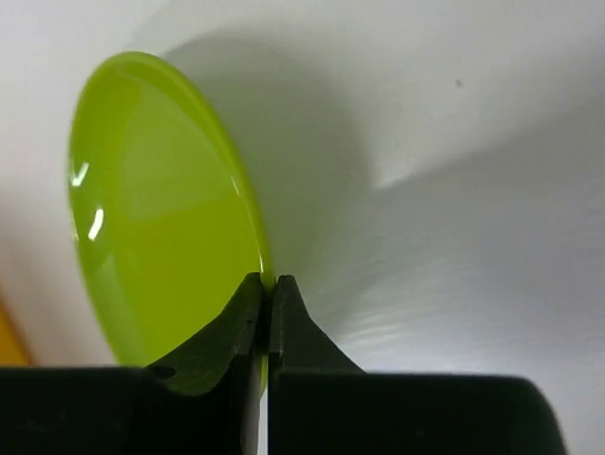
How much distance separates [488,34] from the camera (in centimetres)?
15.4

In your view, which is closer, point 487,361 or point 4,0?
point 487,361

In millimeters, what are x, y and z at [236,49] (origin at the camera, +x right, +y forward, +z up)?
(-26, 186, 70)

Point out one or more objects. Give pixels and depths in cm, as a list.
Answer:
- lime plate (159, 217): 20.2 cm

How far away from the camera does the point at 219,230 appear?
0.602 feet

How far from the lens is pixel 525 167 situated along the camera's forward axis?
0.520 feet

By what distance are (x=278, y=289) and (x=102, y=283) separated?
13.5cm

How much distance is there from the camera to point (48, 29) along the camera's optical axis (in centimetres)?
21.7

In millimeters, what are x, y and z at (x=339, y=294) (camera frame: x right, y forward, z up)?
(15, 194, -27)

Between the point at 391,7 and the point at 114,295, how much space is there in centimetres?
17.5

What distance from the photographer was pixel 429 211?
6.81 inches

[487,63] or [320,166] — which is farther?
[320,166]

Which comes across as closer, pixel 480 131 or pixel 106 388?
pixel 106 388

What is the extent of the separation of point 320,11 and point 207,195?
0.263 ft

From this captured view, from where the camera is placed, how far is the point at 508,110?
157mm

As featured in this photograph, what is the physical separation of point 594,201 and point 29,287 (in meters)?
0.276

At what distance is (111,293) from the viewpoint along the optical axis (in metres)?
0.226

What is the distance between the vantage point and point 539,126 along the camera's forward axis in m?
0.154
